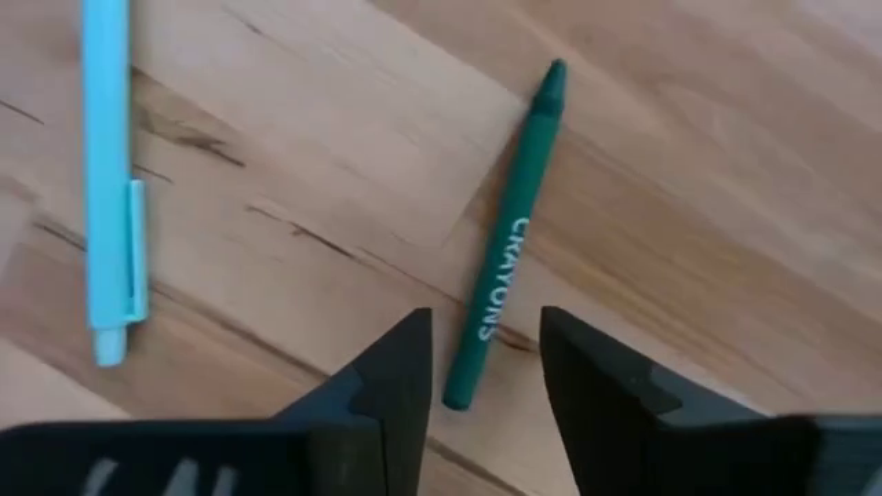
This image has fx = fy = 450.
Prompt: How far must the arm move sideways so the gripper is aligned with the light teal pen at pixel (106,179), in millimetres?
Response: left 99 millimetres

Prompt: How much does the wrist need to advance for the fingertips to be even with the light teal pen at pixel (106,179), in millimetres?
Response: roughly 17 millimetres

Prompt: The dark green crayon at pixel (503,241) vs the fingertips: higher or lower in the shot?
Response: higher

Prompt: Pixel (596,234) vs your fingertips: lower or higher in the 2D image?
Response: higher

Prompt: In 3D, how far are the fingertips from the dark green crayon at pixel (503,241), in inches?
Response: roughly 0.8 inches

